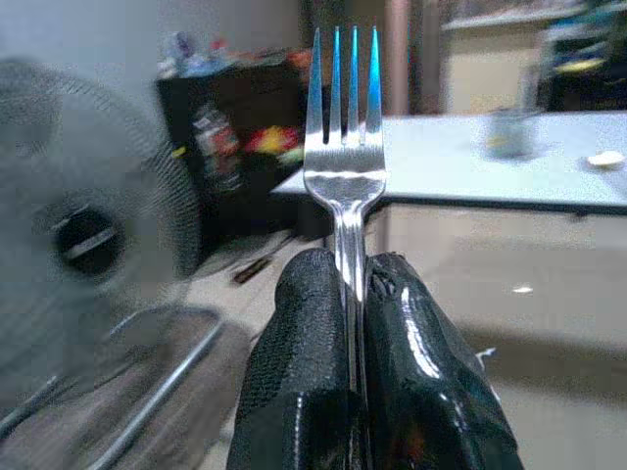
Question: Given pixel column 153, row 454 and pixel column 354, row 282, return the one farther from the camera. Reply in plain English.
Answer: Pixel column 153, row 454, I'd say.

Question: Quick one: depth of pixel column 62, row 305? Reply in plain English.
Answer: Looks like 54.4 centimetres.

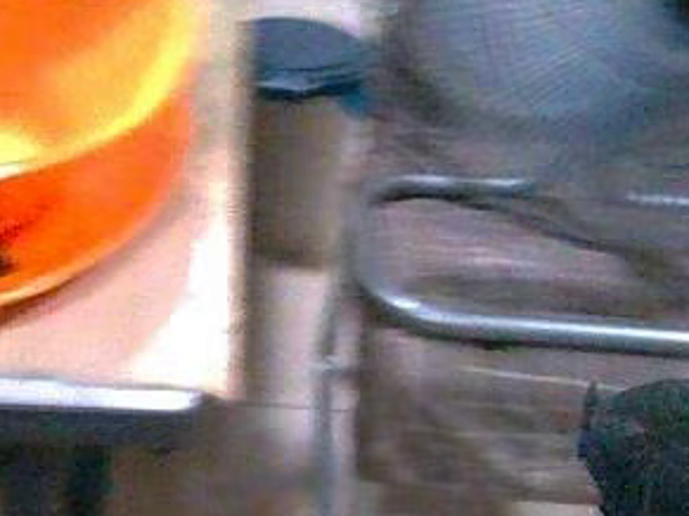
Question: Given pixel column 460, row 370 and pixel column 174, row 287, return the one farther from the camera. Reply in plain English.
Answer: Pixel column 460, row 370, I'd say.

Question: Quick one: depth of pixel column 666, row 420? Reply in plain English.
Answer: Looks like 9.0 centimetres.

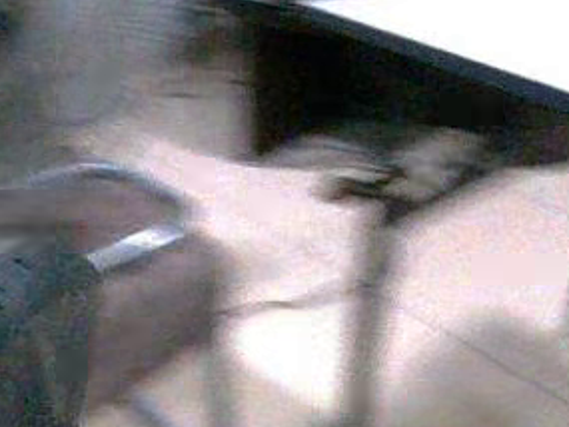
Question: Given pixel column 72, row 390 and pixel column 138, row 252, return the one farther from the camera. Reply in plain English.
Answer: Pixel column 138, row 252, I'd say.

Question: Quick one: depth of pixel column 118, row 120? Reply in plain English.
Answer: Looks like 83.2 centimetres.

